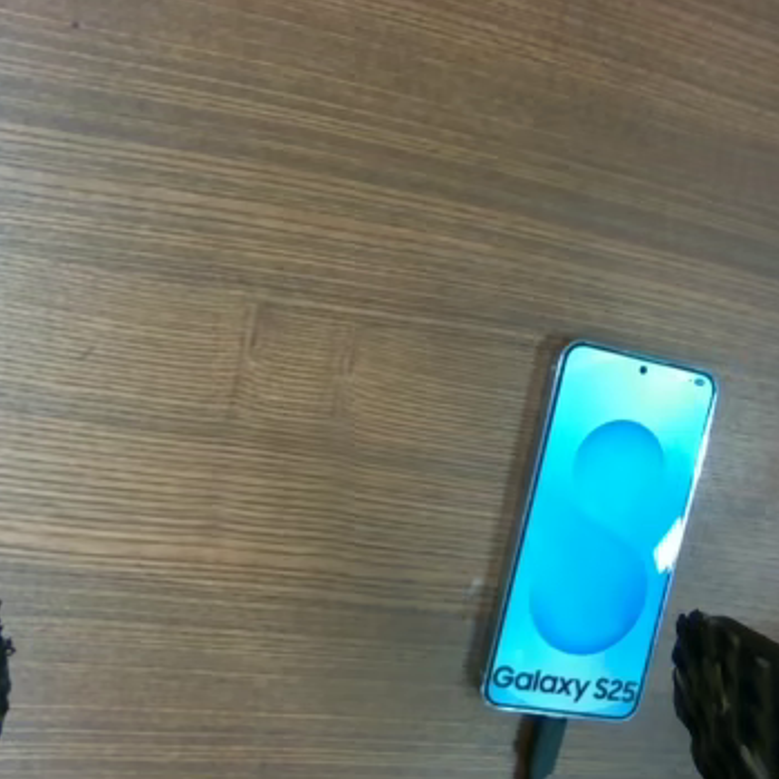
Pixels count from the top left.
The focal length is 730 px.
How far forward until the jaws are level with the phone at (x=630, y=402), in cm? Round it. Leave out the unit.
18
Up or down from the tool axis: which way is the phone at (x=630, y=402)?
down
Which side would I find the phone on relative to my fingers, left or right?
right
